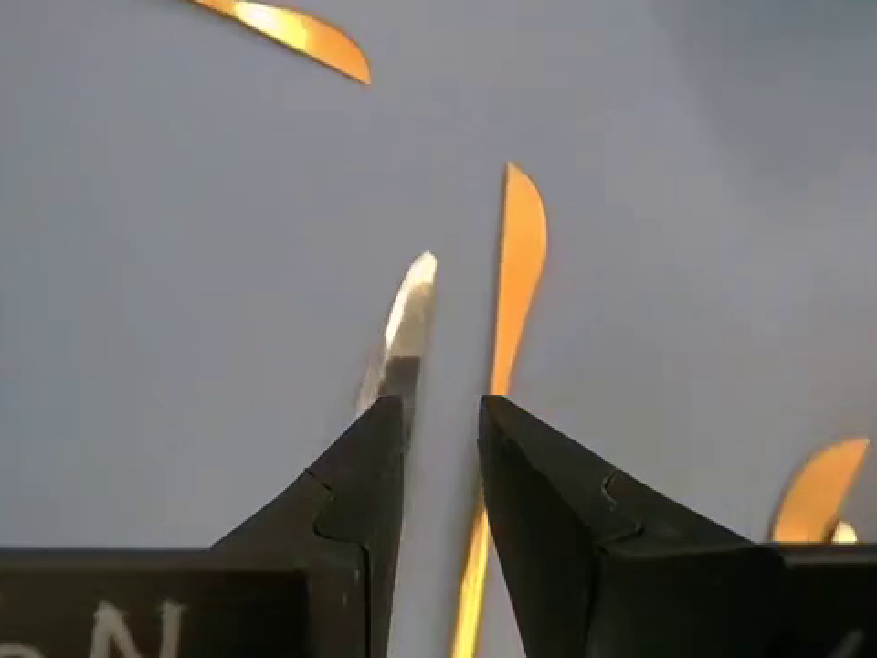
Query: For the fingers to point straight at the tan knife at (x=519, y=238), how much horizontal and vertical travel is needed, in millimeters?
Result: right by 34 / up by 9
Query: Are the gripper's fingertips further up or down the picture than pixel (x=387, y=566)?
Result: up
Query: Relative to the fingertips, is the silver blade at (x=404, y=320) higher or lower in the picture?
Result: higher
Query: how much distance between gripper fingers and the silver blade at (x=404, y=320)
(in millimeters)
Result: 113
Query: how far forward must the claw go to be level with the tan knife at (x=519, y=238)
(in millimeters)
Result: 117
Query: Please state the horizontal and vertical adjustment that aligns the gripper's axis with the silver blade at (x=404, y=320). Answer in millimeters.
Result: left by 7 / down by 20
